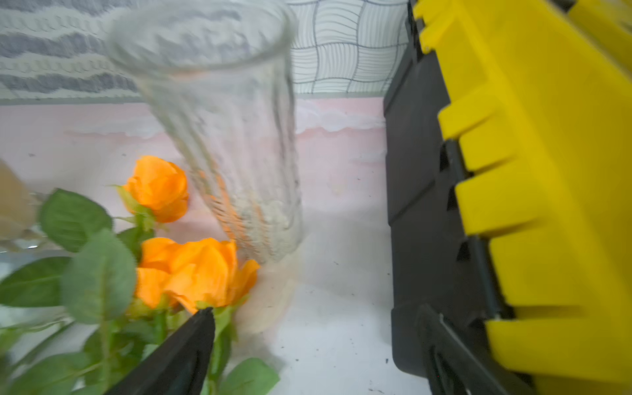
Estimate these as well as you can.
According to the wrist camera, the yellow-and-black toolbox at (530, 171) sits relative to the claw's center line at 2.2 inches up.
To be level with the yellow-and-black toolbox at (530, 171), the gripper must still advance 0.8 inches.
From the hand's current position, the yellow-and-black toolbox at (530, 171) is to the right.
